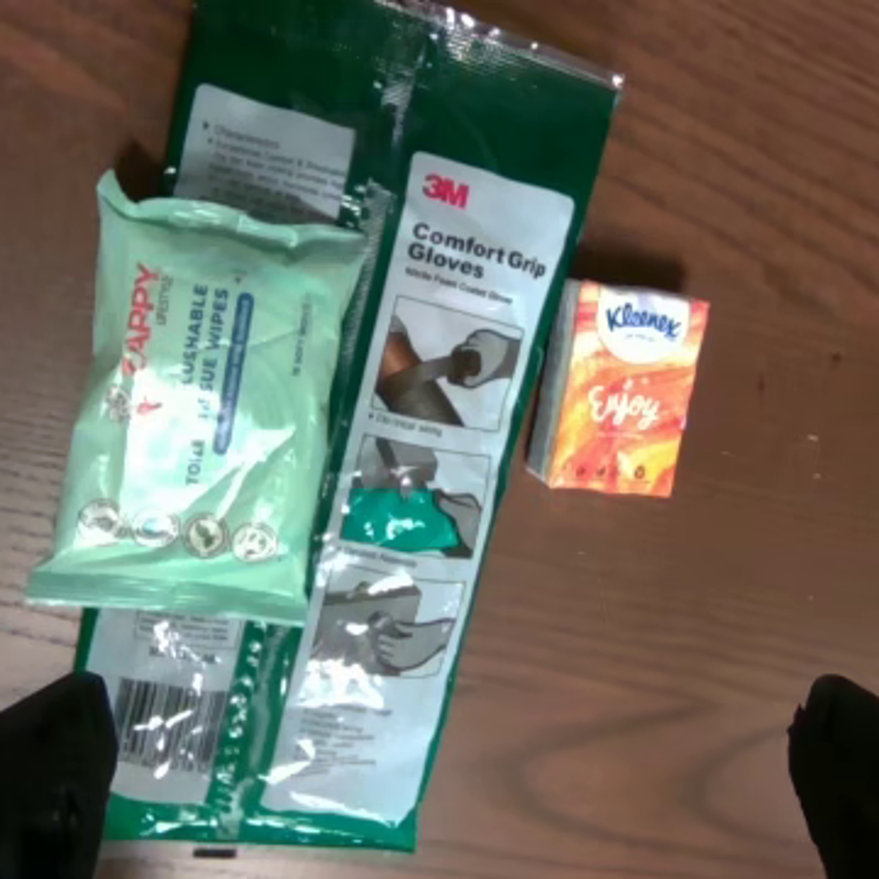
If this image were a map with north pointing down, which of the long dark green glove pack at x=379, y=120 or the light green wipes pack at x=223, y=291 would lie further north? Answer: the light green wipes pack
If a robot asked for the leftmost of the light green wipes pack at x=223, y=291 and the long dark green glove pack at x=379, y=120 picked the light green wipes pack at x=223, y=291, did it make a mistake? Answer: no
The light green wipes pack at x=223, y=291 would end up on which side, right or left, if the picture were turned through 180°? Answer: right
